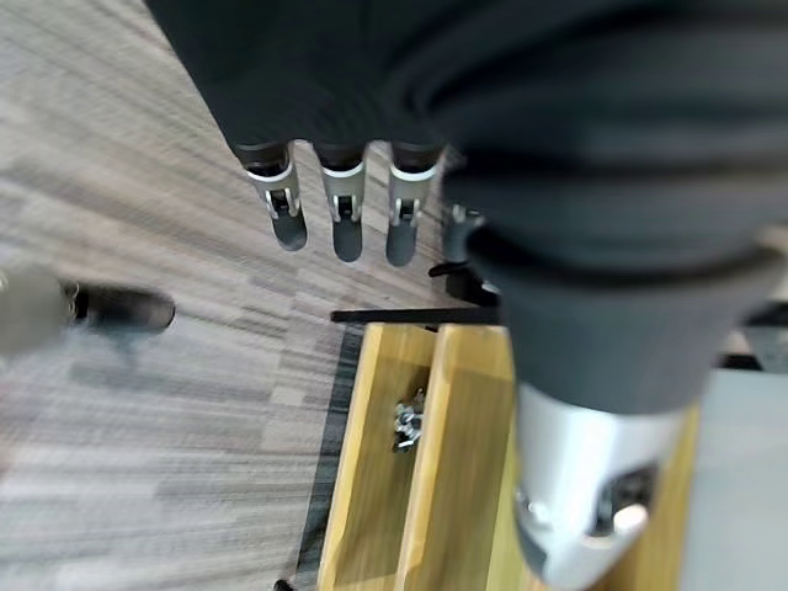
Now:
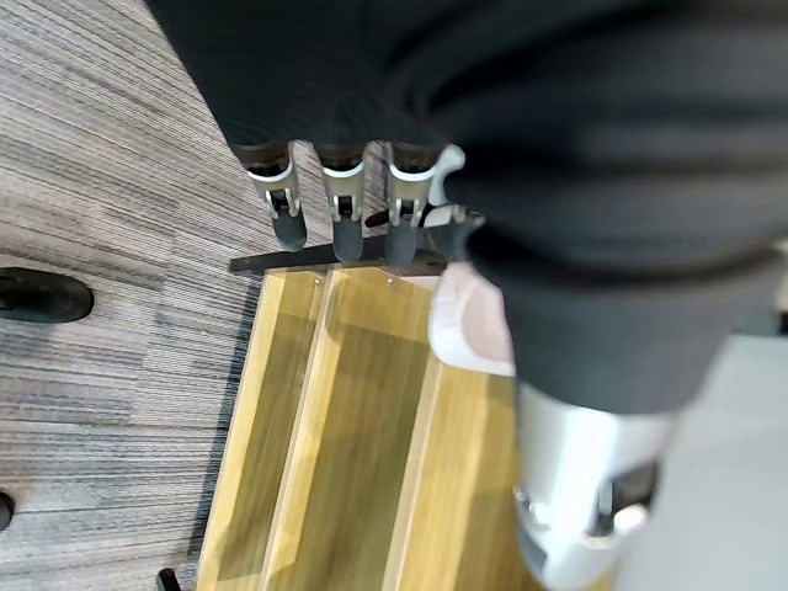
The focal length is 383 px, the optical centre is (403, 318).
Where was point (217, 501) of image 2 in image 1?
[333, 517]
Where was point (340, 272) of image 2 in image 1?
[449, 328]
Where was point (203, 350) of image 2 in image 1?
[311, 386]
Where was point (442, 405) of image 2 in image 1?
hidden
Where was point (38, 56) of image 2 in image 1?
[206, 160]
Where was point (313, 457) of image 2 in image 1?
[433, 474]
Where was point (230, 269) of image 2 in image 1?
[332, 319]
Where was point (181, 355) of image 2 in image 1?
[296, 391]
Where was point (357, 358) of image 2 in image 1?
[461, 394]
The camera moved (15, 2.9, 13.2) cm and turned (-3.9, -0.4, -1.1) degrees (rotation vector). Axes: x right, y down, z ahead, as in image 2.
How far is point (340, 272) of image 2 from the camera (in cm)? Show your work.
Match in image 1: (449, 328)
Lens distortion: small
Without the rotation = (449, 328) rotated by (3.9, 0.4, 1.1) degrees = (452, 303)
Disparity in x = 452 - 340 = 112 px
Pixels from centre = 452 - 403 = 49 px
Depth = (focal length * move right - pixels from centre * move ahead) / disparity = (383 * 15 - 49 * 13.2) / 112 = (5745 - 646.8) / 112 = 5098.2 / 112 = 45.5 cm
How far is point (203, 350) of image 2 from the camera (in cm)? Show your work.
Match in image 1: (311, 386)
Lens distortion: small
Without the rotation = (311, 386) rotated by (3.9, 0.4, 1.1) degrees = (314, 358)
Disparity in x = 314 - 203 = 111 px
Pixels from centre = 314 - 403 = -89 px
Depth = (focal length * move right - pixels from centre * move ahead) / disparity = (383 * 15 - (-89) * 13.2) / 111 = (5745 - (-1174.8)) / 111 = 6919.8 / 111 = 62.3 cm
